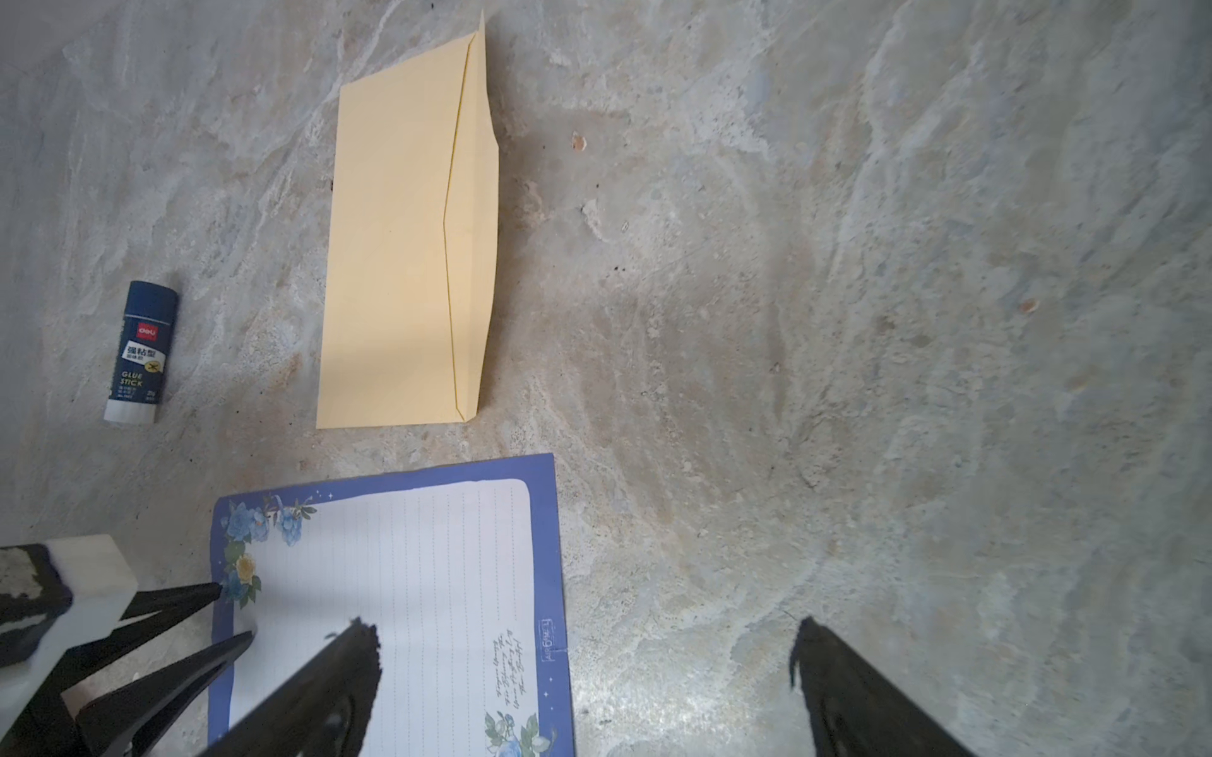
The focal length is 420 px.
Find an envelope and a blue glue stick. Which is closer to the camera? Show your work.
Envelope: at (414, 175), depth ≈ 26.1 cm
Blue glue stick: at (149, 316), depth ≈ 31.2 cm
Compare the depths: 26.1 < 31.2
Answer: envelope
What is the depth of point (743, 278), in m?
0.187
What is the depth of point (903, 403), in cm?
16.2
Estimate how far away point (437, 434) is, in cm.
23.4
